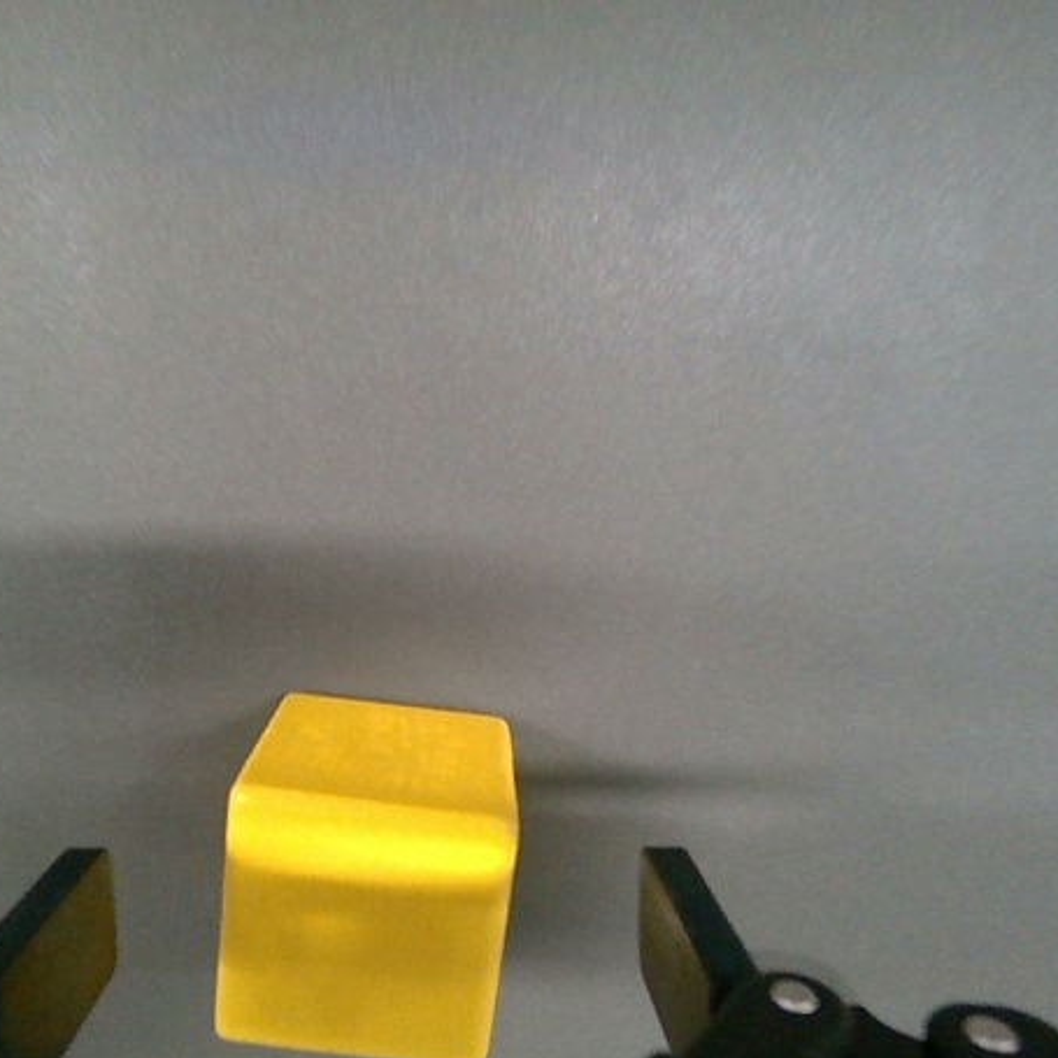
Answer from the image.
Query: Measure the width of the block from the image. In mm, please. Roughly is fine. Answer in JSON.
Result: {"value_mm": 47}
